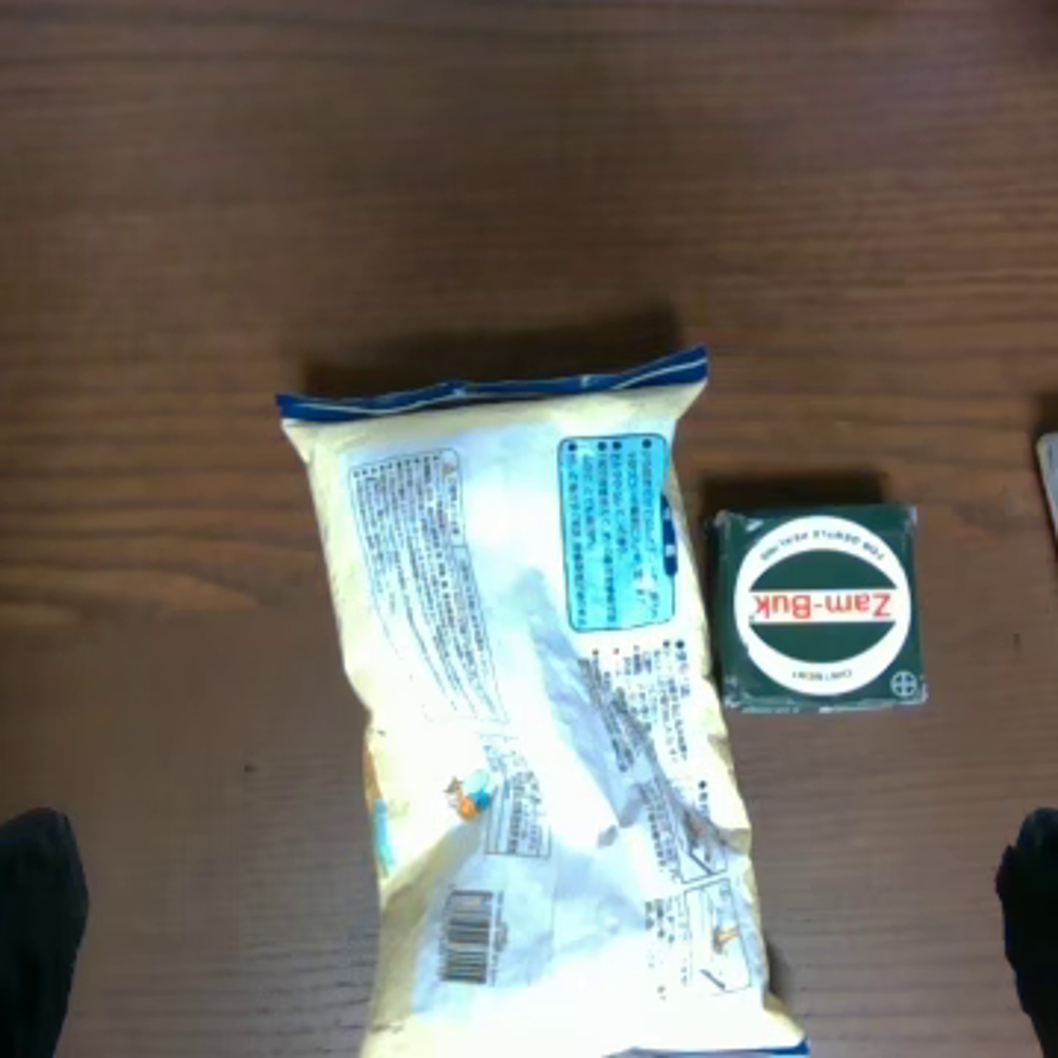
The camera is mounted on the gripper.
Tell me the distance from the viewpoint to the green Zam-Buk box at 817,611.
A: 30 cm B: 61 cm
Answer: A
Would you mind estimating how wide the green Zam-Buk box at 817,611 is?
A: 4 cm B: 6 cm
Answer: B
